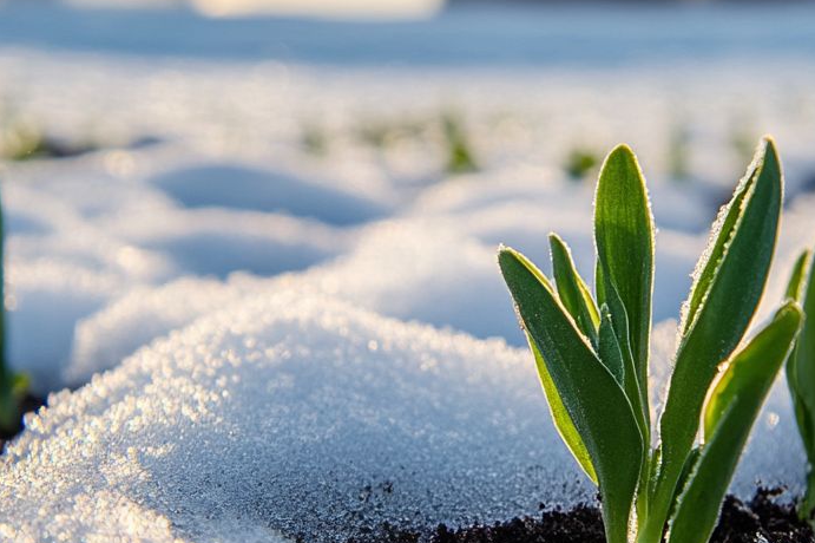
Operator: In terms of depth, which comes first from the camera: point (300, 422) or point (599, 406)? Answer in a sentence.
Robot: In this photo, of point (300, 422) and point (599, 406), the one closer to the camera is point (599, 406).
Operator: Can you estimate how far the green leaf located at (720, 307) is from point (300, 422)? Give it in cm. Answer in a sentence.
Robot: A straight line from point (300, 422) to the green leaf located at (720, 307) would be 8.5 cm long.
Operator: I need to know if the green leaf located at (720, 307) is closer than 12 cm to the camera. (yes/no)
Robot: No.
